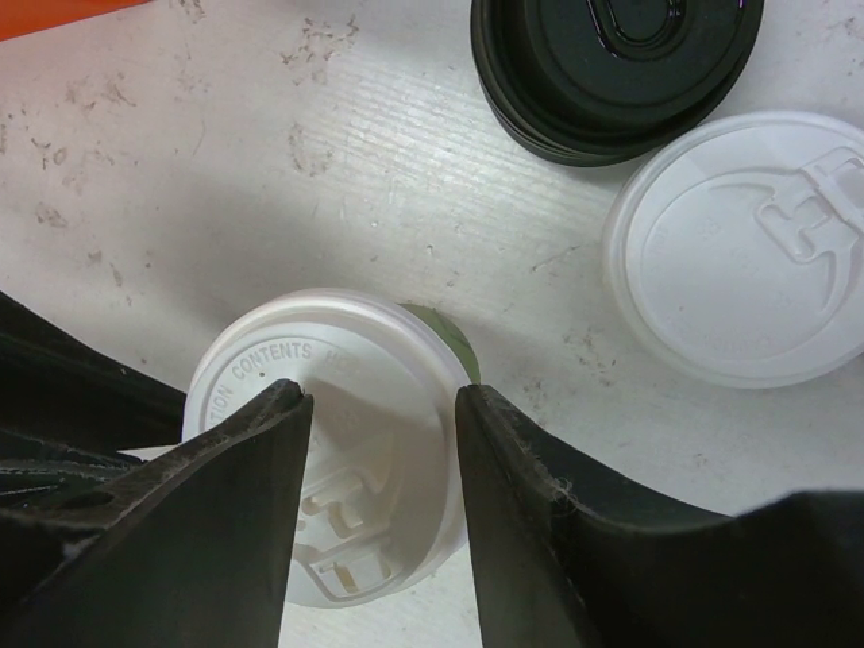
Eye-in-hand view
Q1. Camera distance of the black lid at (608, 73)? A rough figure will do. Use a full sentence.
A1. The black lid at (608, 73) appears at a camera distance of 173 mm.

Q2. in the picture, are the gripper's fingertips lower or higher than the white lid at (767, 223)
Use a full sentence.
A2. In the picture, the gripper's fingertips appear lower than the white lid at (767, 223).

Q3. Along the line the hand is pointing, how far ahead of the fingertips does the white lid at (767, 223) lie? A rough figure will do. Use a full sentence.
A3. The forward distance from the fingertips along the gripper's axis to the white lid at (767, 223) is 57 mm.

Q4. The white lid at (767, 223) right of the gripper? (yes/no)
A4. yes

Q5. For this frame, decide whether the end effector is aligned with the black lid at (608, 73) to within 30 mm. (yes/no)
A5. no

